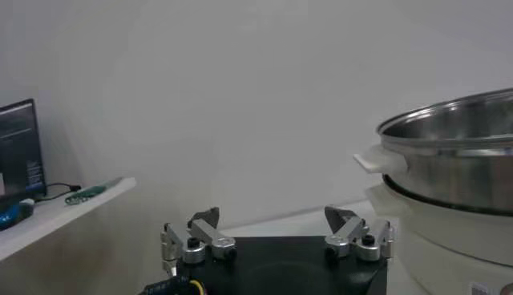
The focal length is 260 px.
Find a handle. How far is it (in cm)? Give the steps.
Position in the image: (378, 159)
Endpoints: (354, 159), (405, 159)
Size in pixels = 405 - 354 = 51 px
Actual size ≈ 6.5 cm
Depth = focal length · actual size / size in pixels = 260 · 6.5 / 51 = 33.1 cm
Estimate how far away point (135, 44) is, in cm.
65.9
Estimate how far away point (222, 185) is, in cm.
71.0
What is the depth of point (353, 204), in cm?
66.0
